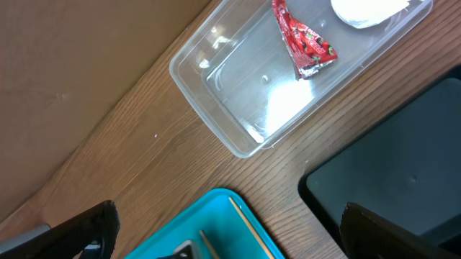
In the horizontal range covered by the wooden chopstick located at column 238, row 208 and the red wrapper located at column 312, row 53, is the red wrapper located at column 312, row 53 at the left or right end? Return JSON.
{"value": "right"}

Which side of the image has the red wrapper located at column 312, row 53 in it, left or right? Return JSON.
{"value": "right"}

